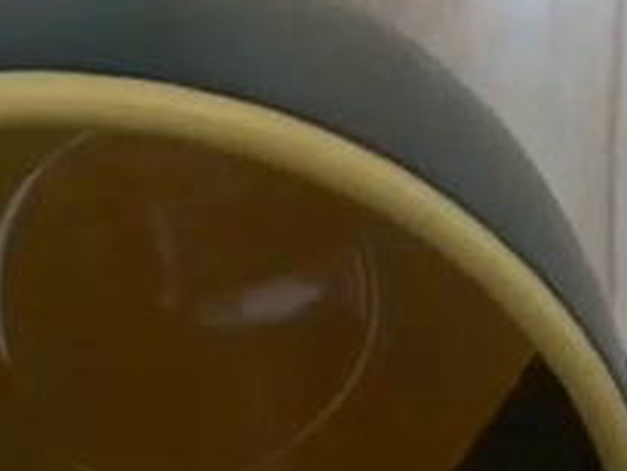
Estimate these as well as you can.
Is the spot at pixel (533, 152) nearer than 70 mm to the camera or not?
no
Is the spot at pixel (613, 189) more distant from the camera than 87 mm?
yes
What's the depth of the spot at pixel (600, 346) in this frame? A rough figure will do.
71 mm.
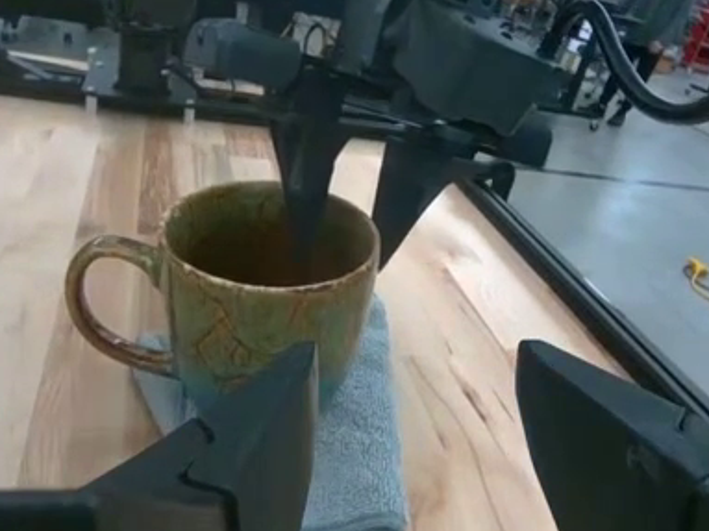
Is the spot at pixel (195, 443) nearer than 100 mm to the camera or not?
yes
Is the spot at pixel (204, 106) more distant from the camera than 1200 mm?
no
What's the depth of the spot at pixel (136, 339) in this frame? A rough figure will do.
369 mm.
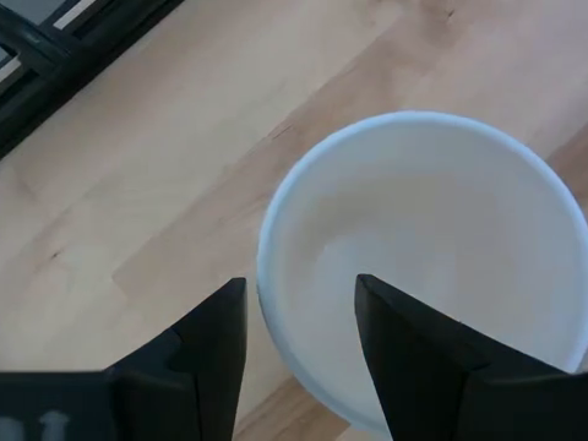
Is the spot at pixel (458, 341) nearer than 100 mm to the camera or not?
yes
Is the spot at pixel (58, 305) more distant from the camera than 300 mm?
no
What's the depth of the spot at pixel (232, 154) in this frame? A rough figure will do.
209 mm.
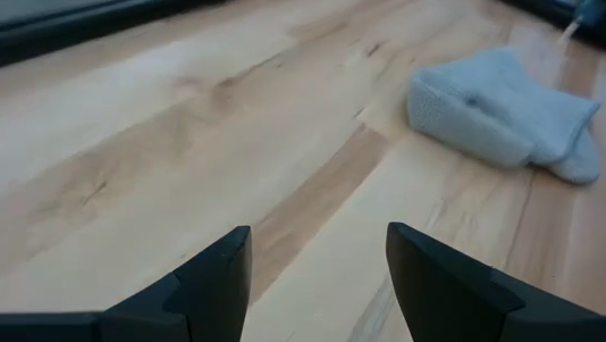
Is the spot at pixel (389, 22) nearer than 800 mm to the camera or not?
yes
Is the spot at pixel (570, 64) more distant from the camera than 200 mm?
yes
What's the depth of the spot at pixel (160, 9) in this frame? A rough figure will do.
318 mm.
